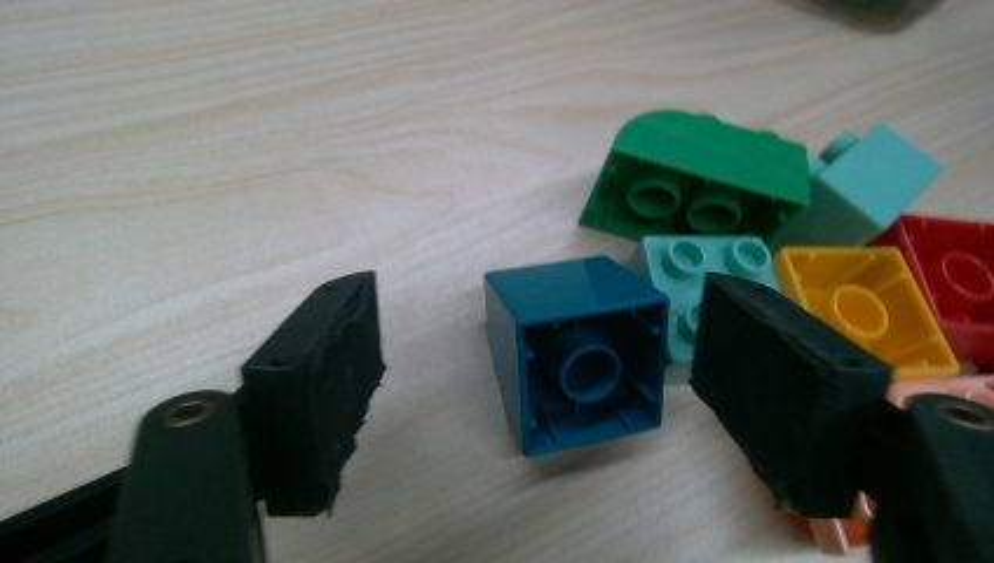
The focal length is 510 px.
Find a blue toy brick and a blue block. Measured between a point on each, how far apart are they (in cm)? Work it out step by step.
Blue toy brick: pixel (575, 310), depth ≈ 9.7 cm
Blue block: pixel (671, 261), depth ≈ 11.4 cm
Offset in the image plane ≈ 2.6 cm
Depth offset = 11.4 − 9.7 = 1.7 cm
Straight-line distance = √(offset in the image plane² + depth offset²) = √(2.6² + 1.7²) = 3.1 cm
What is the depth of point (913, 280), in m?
0.121
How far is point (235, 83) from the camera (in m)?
0.156
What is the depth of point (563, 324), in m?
0.108
